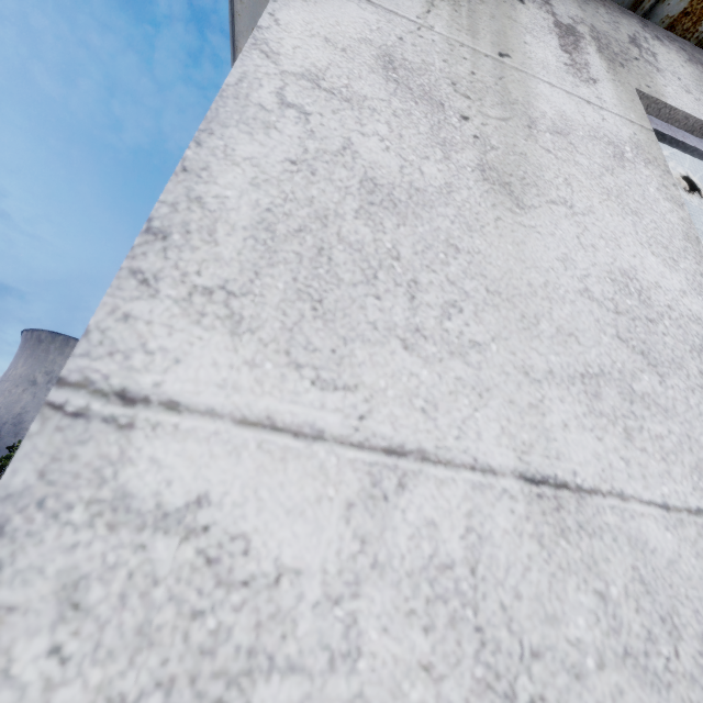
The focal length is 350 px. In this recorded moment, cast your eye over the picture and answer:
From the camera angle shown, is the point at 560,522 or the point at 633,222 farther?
the point at 633,222

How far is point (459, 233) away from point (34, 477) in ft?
2.67

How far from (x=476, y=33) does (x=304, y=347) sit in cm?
142

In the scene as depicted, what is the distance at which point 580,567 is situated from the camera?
1.75ft

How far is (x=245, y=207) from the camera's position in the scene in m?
0.64

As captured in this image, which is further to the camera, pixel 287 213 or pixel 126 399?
pixel 287 213

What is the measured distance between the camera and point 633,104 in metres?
1.39

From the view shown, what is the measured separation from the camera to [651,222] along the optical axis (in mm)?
1037

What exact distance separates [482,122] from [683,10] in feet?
6.94

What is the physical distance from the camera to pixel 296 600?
16.4 inches

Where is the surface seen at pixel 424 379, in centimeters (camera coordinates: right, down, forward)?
(12, 5, 59)

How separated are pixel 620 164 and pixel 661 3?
173cm

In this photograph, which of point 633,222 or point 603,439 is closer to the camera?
point 603,439

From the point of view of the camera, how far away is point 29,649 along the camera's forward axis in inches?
13.4

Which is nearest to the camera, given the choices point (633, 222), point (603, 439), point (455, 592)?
point (455, 592)

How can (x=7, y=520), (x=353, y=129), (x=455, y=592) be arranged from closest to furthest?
(x=7, y=520)
(x=455, y=592)
(x=353, y=129)

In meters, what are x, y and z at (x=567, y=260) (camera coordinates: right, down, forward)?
(0.52, -0.22, 0.84)

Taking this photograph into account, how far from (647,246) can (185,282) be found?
1.18 m

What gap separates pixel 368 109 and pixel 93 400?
872mm

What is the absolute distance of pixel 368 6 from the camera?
3.62 ft

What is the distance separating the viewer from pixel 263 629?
0.40 m

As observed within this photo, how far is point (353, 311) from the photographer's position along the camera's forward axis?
611 mm

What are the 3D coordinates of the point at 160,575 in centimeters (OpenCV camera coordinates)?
(-21, 25, 39)
